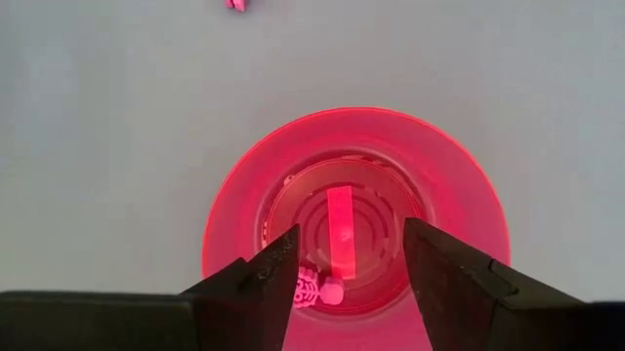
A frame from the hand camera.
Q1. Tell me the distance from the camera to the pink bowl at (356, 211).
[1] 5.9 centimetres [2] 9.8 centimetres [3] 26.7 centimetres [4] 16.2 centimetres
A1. 4

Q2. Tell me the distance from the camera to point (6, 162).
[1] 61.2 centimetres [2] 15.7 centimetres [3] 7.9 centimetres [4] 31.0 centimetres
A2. 2

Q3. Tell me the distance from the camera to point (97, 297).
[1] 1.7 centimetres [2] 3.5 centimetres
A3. 2

